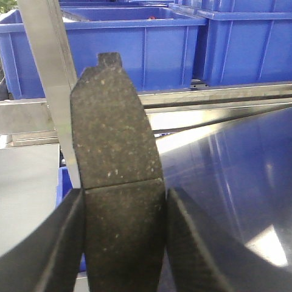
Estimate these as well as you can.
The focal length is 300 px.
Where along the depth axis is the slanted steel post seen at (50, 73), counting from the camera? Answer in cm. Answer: About 52.1 centimetres.
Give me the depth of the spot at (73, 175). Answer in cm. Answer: About 62.4 centimetres.
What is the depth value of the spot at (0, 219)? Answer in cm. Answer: About 165.5 centimetres.
